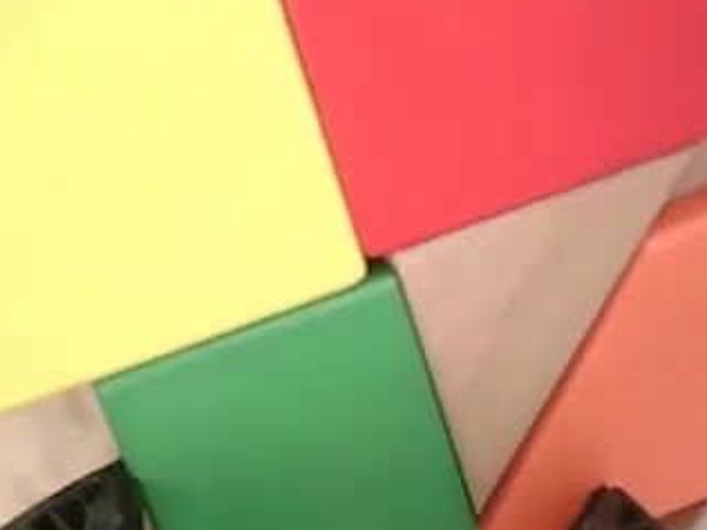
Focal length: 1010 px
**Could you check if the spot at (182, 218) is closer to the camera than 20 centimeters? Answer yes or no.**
Yes.

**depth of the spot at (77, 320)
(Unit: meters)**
Approx. 0.108 meters.

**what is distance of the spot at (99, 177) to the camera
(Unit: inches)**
Approx. 4.1 inches.

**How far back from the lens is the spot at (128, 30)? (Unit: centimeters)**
Approx. 10.1 centimeters.

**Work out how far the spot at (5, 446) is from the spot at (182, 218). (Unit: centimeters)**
Approx. 3.7 centimeters.

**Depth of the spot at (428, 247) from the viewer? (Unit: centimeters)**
Approx. 11.7 centimeters.

